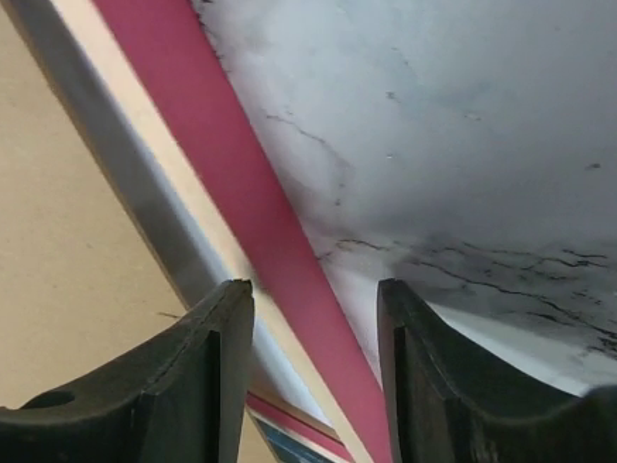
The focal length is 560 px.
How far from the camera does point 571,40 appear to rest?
7.3 cm

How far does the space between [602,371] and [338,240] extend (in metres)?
0.072

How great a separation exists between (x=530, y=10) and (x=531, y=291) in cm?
6.5

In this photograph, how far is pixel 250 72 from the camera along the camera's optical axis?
0.121 meters

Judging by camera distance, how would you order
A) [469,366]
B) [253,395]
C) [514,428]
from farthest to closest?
[253,395]
[469,366]
[514,428]

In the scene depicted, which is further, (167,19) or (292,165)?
(292,165)

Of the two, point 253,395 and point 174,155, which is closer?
point 174,155

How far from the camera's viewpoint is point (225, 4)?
4.33 inches

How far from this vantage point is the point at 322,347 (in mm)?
181

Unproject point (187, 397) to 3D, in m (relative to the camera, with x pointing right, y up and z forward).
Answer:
(-0.018, -0.024, 0.083)

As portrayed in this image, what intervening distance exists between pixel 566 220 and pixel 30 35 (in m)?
0.135

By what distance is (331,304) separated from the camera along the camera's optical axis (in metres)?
0.179

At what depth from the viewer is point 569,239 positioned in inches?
3.96

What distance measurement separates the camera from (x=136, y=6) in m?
0.108

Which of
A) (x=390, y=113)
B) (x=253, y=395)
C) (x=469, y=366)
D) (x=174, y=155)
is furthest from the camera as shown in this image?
(x=253, y=395)

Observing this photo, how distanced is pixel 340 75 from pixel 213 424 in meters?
0.067

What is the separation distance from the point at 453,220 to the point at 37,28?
116 millimetres

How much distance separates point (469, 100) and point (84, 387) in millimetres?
74

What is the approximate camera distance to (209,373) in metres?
0.097

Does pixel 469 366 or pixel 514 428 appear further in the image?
pixel 469 366

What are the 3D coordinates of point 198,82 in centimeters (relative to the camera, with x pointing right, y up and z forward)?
(-2.4, 3.3, 12.2)

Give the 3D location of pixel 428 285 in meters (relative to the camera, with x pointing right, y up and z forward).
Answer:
(0.031, -0.014, 0.142)

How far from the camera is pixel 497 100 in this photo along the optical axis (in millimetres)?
88
